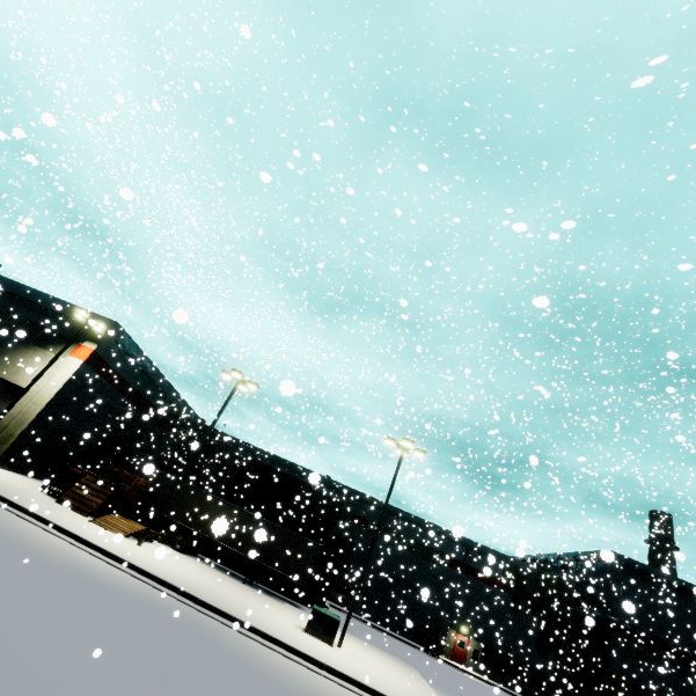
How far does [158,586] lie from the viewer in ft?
43.0

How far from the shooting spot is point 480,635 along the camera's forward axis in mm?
36015

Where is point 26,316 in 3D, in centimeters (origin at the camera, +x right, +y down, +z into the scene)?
(-2318, -218, 2652)

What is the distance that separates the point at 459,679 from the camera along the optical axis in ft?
89.1

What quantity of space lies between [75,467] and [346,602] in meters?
28.7

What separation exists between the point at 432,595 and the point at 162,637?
3627 cm

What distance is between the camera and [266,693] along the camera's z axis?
8.68 meters

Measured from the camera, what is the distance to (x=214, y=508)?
26.6m

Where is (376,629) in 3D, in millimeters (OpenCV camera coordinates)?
(2647, 25979, 33686)

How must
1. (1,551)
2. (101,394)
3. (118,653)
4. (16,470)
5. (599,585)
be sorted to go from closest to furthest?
(118,653)
(1,551)
(16,470)
(101,394)
(599,585)

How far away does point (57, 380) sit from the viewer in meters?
23.9

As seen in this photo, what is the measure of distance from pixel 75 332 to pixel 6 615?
24.0 m

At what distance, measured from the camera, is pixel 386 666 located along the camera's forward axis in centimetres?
1714

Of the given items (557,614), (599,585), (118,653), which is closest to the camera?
(118,653)

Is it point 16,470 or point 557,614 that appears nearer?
point 16,470

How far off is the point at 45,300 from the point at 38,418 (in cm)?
929

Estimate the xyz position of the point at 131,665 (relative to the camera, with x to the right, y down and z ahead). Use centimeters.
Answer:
(-418, 614, 701)

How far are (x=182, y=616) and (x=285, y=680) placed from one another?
3.75 metres

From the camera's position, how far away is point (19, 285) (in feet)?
90.5

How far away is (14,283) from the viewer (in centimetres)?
2767

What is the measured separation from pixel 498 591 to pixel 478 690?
13.6 m

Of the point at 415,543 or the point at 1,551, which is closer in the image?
the point at 1,551

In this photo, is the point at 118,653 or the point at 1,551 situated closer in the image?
the point at 118,653
